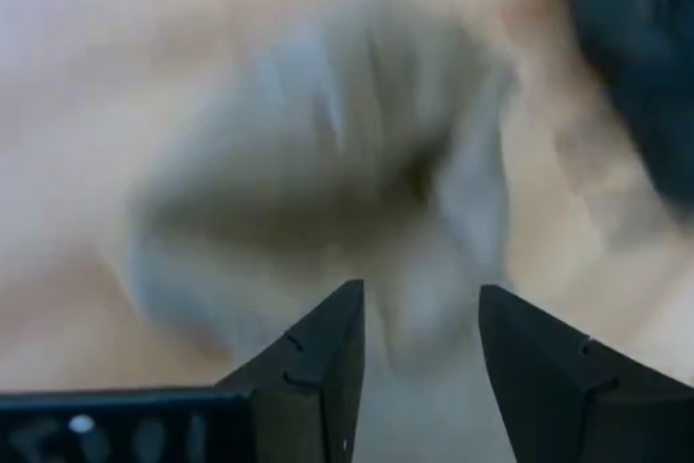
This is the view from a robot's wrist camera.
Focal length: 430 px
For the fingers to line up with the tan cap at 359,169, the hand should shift 28 mm left.
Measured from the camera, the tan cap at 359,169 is 258 mm away.
